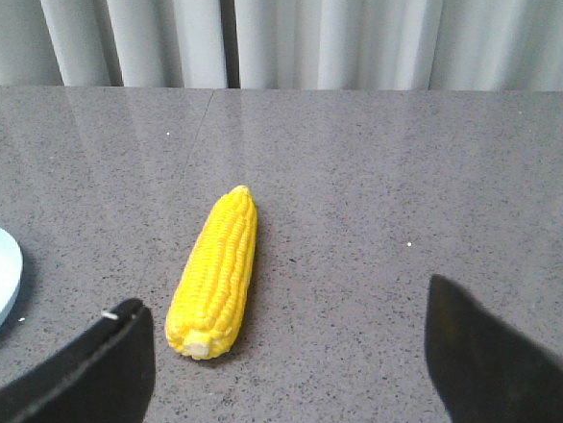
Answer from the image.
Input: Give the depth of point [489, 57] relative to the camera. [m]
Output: 0.664 m
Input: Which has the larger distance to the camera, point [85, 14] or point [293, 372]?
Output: point [85, 14]
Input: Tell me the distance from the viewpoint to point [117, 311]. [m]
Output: 0.106 m
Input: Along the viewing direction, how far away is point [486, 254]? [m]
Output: 0.411 m
